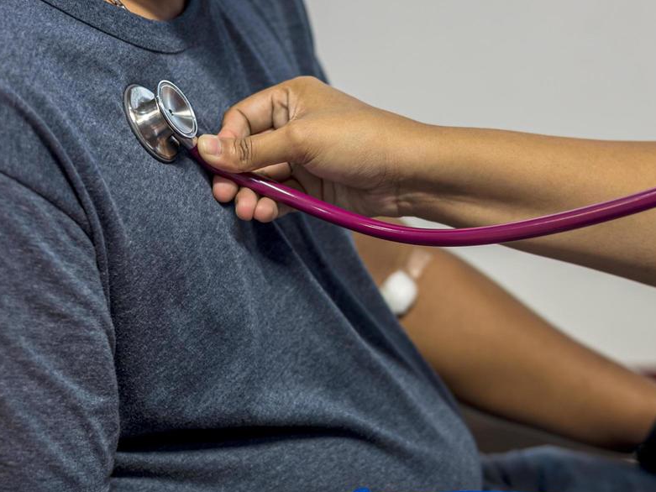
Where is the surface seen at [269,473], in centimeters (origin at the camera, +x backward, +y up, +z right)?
(-83, -19, -5)

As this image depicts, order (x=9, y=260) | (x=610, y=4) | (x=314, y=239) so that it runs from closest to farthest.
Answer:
(x=9, y=260), (x=314, y=239), (x=610, y=4)

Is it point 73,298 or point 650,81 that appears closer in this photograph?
point 73,298

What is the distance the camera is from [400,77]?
6.01ft

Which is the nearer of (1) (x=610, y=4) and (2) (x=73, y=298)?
(2) (x=73, y=298)

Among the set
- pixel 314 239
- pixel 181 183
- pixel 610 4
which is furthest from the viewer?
pixel 610 4

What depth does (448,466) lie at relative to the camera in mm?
946

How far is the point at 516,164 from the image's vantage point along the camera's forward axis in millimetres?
809

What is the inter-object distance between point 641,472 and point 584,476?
83mm

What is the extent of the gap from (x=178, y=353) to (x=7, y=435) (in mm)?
154

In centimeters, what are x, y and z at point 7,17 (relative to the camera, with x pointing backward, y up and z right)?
(-71, 16, -22)

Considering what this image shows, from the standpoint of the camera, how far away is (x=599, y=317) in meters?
1.86

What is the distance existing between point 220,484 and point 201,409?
0.08 m

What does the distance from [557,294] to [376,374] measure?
1.02 meters

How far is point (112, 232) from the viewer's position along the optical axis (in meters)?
0.71

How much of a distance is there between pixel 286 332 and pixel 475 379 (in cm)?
35

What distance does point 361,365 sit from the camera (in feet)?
3.03

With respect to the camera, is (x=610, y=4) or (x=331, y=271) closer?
(x=331, y=271)

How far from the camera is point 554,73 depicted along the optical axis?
1798mm

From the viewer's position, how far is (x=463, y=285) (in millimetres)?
1135

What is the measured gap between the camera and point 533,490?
1058 mm

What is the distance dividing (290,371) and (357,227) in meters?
0.17

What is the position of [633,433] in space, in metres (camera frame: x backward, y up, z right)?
(-1.12, -0.22, 0.36)
